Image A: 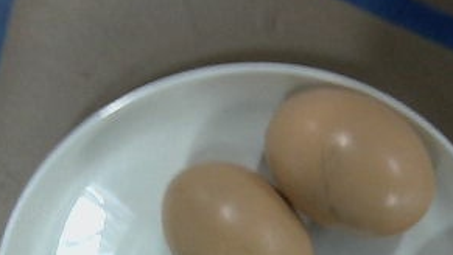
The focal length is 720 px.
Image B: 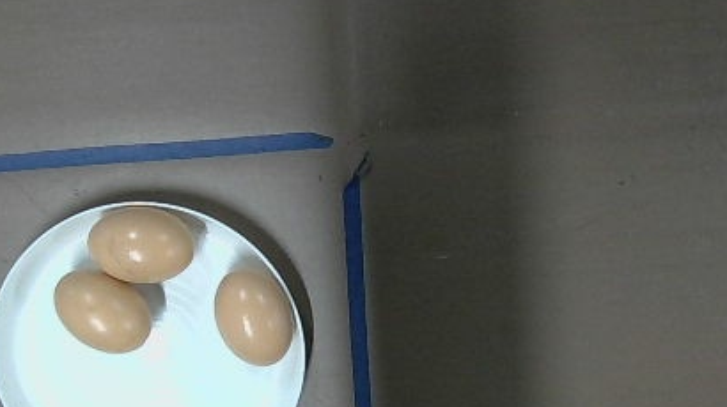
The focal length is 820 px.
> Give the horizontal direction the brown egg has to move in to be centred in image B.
right
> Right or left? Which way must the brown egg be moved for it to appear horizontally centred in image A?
left
